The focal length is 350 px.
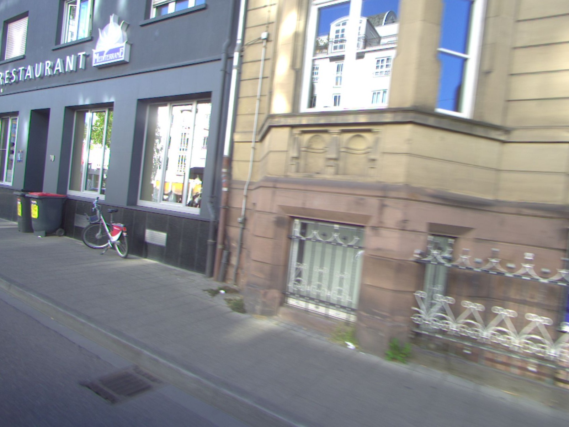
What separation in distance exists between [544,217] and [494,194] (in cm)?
56

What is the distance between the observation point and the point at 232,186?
6.31 m

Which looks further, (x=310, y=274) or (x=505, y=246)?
(x=310, y=274)

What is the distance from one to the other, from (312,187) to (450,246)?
5.95 feet

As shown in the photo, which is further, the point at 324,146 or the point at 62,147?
the point at 62,147

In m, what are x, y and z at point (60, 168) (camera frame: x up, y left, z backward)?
(1.19, 6.13, -10.11)

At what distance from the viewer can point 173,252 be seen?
7.15m

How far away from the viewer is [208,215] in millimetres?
6754

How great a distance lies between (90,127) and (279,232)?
769 cm

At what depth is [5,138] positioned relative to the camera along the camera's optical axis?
13243 mm

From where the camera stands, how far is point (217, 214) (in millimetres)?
6567

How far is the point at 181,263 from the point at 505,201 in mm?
5635

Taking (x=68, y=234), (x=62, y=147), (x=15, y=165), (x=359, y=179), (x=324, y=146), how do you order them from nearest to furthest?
(x=359, y=179)
(x=324, y=146)
(x=68, y=234)
(x=62, y=147)
(x=15, y=165)

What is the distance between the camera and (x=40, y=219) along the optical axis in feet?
30.0

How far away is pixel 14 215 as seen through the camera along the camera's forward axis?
11489 millimetres

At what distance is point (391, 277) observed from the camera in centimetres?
370

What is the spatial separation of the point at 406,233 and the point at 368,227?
0.45 meters

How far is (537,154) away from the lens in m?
3.83

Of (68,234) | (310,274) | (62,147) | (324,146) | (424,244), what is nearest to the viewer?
(424,244)

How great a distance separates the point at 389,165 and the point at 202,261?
4.15m

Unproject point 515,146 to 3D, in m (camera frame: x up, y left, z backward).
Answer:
(0.76, -2.71, -3.97)

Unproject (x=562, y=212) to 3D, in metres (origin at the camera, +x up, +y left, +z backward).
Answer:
(0.02, -3.02, -3.63)

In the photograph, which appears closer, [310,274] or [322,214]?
[322,214]
